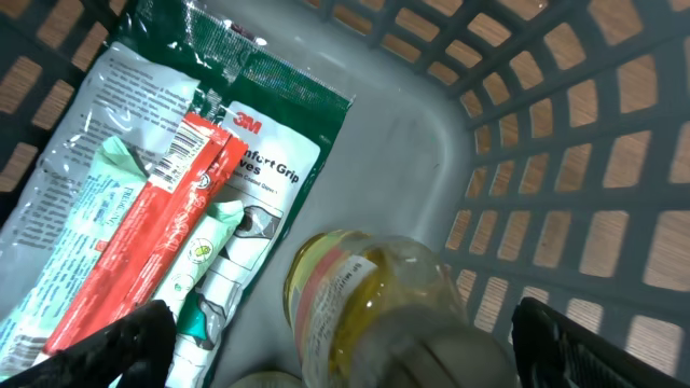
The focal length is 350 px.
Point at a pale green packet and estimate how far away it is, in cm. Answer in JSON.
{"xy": [217, 225], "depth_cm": 18.1}
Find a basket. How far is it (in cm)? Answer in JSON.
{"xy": [515, 128], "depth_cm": 20.0}
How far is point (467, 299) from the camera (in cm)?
18.6
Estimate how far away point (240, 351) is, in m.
0.21
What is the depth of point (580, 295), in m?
0.13
